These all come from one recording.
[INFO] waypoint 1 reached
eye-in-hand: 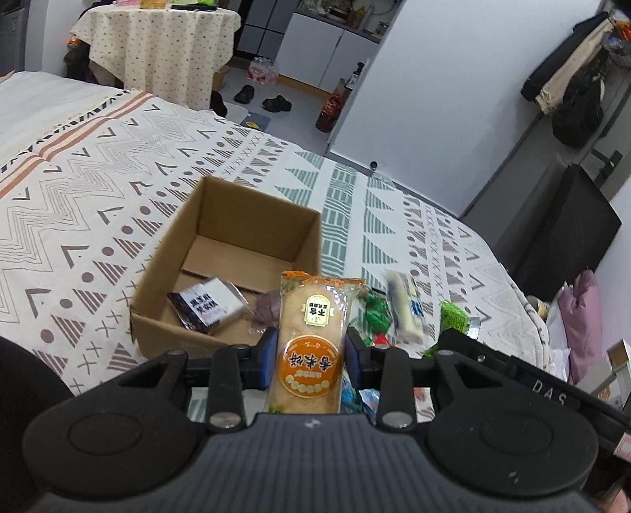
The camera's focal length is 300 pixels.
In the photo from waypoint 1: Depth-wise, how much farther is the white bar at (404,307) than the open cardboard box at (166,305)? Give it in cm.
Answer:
12.0 cm.
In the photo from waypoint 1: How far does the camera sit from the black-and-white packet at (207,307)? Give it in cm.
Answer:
27.9 cm.
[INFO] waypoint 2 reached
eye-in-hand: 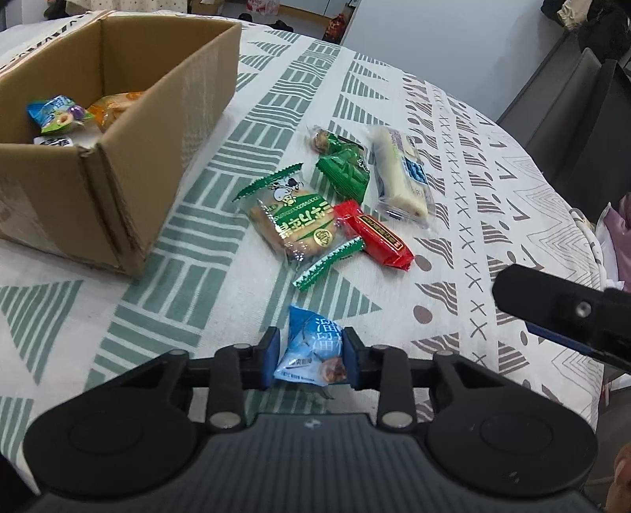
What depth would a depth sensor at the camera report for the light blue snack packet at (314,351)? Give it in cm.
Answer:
13.2 cm.
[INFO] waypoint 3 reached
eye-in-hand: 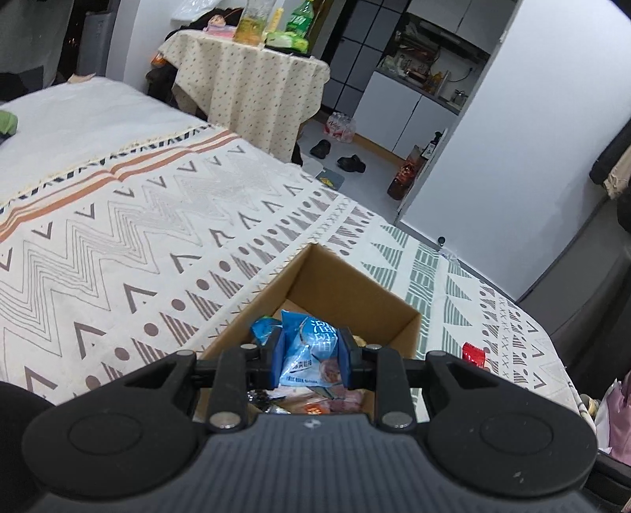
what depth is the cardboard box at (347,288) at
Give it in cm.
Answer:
33.1 cm.
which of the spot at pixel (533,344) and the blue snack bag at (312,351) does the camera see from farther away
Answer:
The spot at pixel (533,344).
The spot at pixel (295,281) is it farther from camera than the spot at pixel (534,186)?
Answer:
Nope.
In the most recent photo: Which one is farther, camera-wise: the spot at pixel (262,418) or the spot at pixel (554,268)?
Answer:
The spot at pixel (554,268).
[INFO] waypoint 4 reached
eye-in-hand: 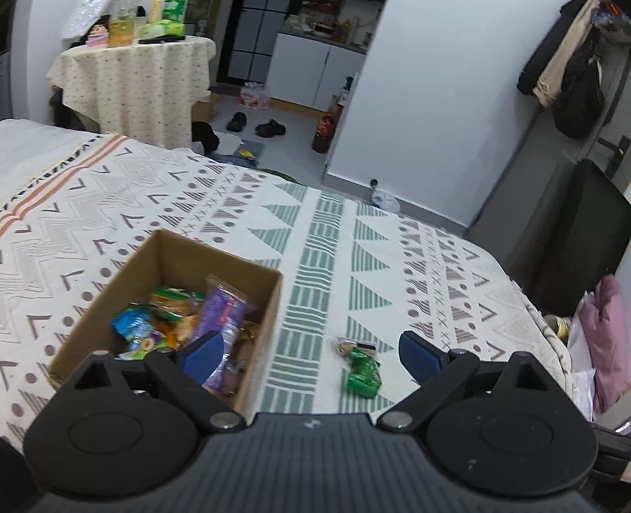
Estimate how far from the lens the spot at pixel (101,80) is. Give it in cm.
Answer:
53.7 cm.
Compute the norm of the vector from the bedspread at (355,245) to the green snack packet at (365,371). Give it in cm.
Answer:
25.9 cm.
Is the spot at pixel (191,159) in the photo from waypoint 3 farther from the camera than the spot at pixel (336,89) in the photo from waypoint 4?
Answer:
Nope.
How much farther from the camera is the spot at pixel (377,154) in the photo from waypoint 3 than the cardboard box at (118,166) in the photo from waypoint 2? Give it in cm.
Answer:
245.5 cm.
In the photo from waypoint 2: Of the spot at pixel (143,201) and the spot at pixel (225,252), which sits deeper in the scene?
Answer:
The spot at pixel (225,252).
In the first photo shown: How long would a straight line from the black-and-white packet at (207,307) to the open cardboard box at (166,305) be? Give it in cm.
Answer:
5.4 cm.
